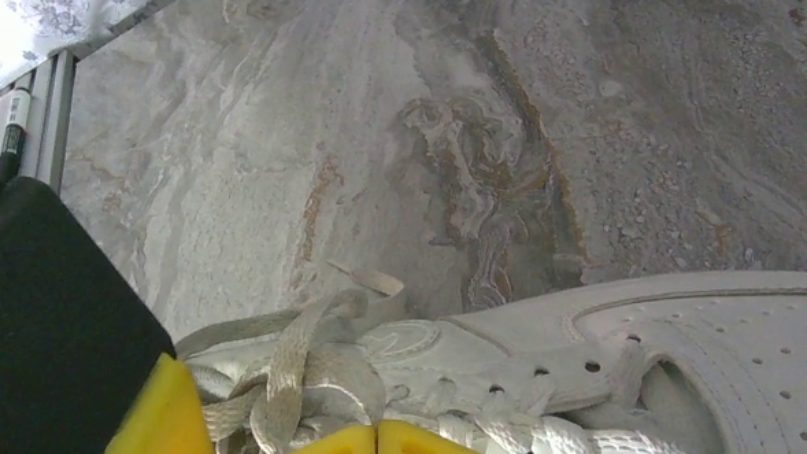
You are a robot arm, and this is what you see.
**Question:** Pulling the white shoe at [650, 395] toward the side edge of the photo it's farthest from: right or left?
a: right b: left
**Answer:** b

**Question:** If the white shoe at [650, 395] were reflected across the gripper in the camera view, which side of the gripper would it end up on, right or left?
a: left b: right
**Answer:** a

